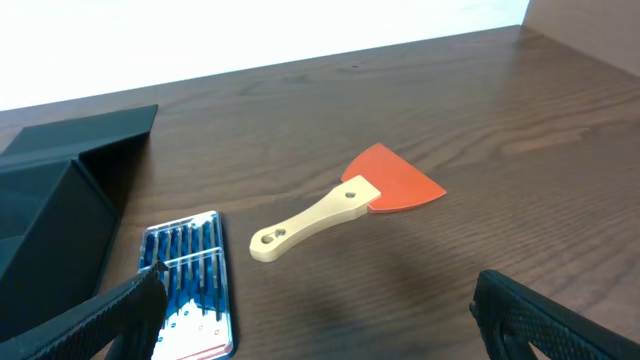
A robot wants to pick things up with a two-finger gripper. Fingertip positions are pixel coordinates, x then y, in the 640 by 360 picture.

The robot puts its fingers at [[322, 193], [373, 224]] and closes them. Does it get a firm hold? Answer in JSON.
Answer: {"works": true}

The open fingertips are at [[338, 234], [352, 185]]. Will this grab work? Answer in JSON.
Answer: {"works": false, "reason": "finger_hits_object"}

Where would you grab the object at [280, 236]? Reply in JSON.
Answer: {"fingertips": [[323, 192], [360, 225]]}

